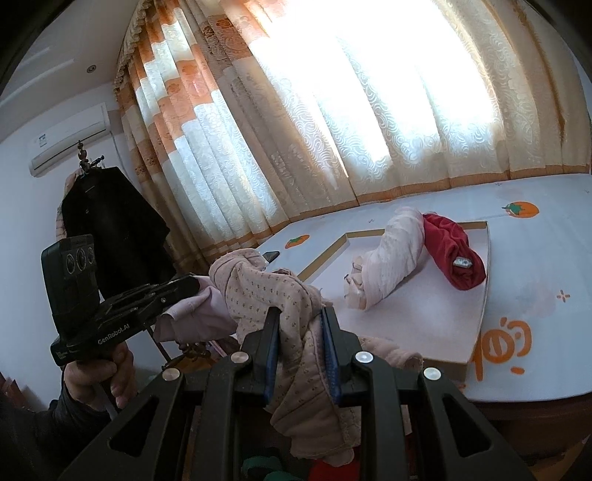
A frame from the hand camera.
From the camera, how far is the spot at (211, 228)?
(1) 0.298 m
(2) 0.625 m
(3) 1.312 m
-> 3
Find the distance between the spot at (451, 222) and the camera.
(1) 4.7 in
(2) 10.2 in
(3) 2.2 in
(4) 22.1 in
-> 2
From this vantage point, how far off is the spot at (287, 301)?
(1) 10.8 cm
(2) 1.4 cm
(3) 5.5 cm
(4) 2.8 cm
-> 1
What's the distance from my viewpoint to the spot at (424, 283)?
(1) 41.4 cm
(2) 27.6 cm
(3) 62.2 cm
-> 2
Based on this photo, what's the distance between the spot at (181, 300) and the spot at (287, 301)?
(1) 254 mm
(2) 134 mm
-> 2
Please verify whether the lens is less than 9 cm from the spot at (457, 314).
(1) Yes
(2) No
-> 2
